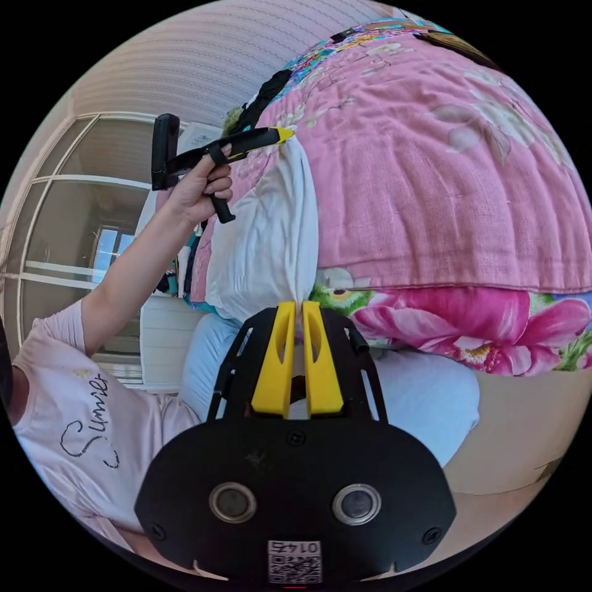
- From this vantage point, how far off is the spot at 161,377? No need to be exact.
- The camera is 116 cm from the spot at 161,377.
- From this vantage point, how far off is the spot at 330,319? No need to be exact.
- The camera is 10 cm from the spot at 330,319.
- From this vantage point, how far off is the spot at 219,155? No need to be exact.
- The camera is 15 cm from the spot at 219,155.
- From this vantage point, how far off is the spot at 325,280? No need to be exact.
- The camera is 18 cm from the spot at 325,280.
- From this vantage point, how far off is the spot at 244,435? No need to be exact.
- The camera is 4 cm from the spot at 244,435.
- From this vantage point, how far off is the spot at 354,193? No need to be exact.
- The camera is 14 cm from the spot at 354,193.
